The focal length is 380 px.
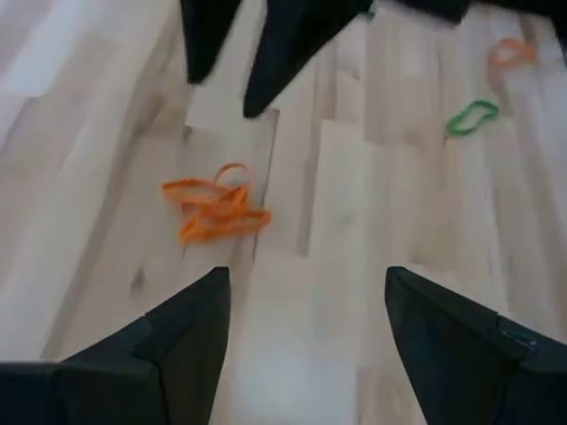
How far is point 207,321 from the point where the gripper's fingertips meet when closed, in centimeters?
3.8

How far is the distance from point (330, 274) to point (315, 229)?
0.04m

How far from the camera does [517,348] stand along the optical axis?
0.204 ft

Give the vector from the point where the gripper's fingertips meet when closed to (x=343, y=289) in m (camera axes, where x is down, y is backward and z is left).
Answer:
(0.043, -0.201, -0.041)

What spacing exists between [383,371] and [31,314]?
25.8 centimetres

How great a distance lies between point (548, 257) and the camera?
14.14 inches

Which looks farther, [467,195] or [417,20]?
[417,20]

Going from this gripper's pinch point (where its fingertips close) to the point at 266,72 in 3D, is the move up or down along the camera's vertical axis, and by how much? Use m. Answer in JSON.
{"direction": "up", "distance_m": 0.087}

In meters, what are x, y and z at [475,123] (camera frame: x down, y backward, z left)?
(-0.099, -0.428, -0.213)

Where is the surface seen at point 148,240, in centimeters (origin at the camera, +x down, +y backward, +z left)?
(2.2, -30.3, 10.8)

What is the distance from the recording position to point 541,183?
0.40m

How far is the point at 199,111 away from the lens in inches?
14.65

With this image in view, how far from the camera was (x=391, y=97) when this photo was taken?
0.42 metres

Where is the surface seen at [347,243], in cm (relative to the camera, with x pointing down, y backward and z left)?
(2.7, -33.1, -5.5)

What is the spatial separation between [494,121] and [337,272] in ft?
0.89

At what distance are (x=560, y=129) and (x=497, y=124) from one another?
81 mm

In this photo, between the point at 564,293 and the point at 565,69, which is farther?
the point at 565,69

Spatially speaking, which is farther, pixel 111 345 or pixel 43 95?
pixel 43 95

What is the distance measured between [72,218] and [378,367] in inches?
10.42

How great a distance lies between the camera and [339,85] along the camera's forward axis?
421 mm

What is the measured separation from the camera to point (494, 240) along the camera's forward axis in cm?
35.8

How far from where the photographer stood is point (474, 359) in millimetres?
67

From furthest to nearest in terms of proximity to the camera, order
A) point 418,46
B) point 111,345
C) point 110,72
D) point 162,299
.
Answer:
point 418,46
point 110,72
point 162,299
point 111,345

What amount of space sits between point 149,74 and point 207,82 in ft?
0.19

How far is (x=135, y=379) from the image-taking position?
0.05 m

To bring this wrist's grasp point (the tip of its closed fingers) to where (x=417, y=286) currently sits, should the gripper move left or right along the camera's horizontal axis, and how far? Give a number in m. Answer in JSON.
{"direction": "right", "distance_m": 0.024}

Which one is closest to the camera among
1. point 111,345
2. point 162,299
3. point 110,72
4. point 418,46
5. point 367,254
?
point 111,345
